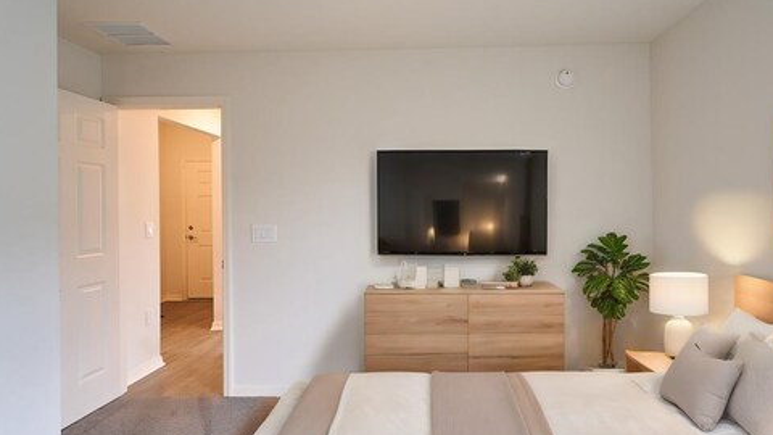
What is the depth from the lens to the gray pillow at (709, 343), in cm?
226.6
